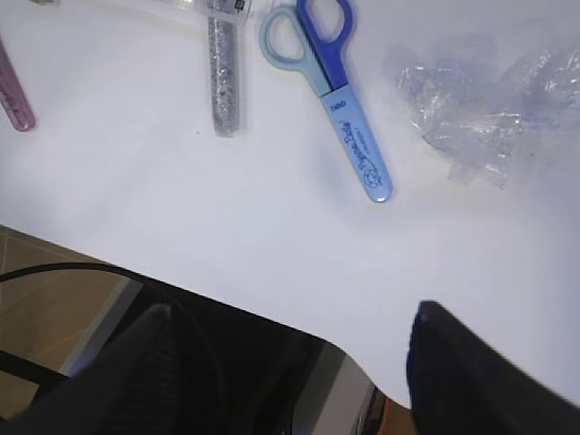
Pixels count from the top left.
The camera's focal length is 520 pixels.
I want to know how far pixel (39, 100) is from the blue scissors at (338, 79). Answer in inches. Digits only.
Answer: 7.8
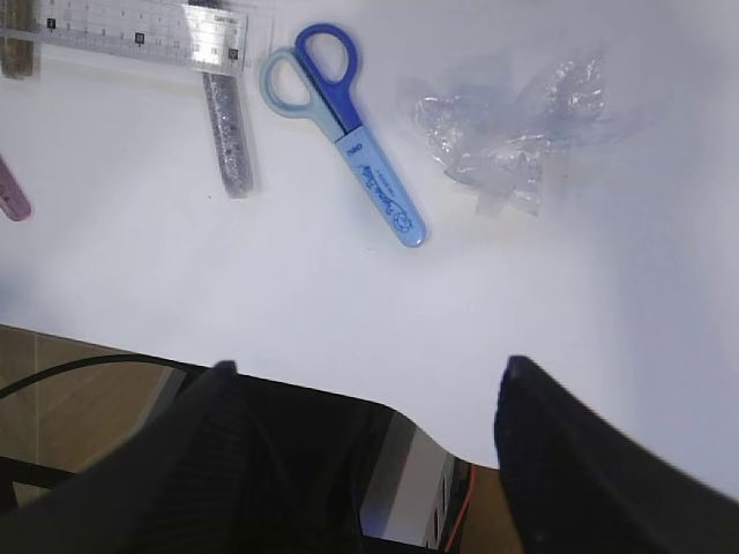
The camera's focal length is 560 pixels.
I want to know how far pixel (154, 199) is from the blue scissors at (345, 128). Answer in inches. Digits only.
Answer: 4.8
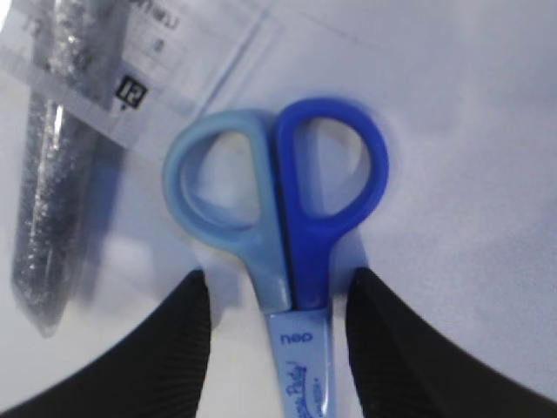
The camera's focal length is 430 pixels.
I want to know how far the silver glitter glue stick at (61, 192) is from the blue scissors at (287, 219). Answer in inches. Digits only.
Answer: 2.1
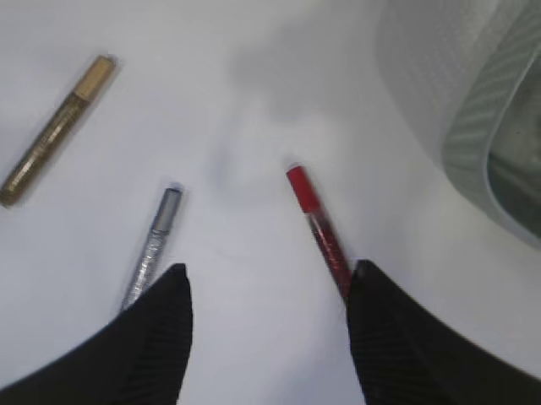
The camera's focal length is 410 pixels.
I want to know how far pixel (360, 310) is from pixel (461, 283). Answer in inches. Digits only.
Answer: 9.4
